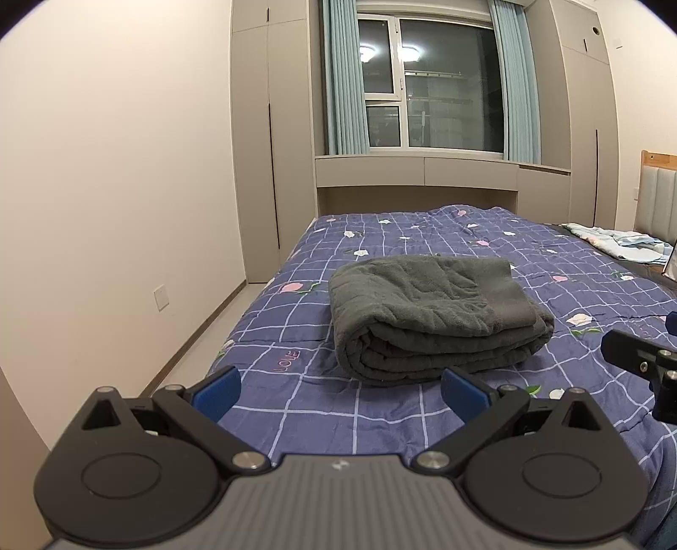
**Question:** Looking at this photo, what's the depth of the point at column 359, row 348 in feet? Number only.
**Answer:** 1.0

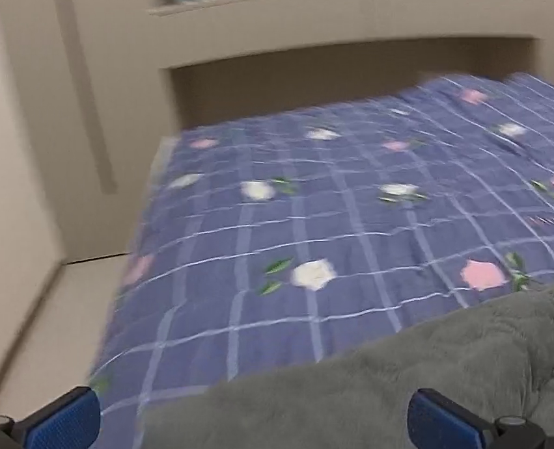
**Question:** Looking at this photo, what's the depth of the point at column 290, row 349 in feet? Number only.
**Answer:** 1.3

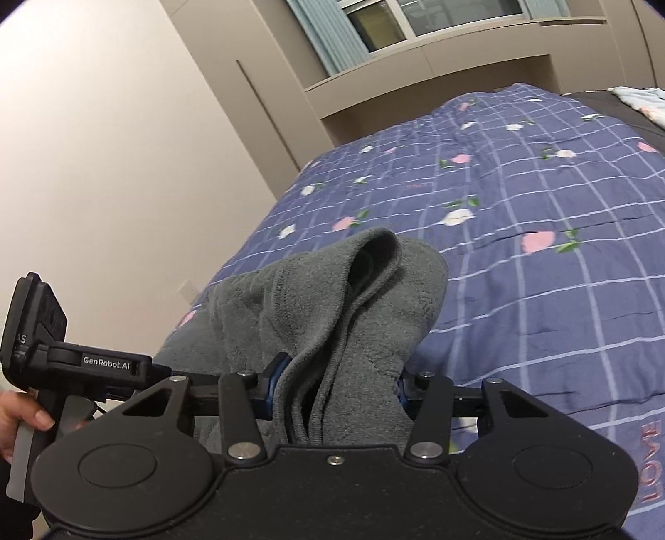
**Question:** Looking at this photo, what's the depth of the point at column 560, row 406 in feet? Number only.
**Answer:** 0.5

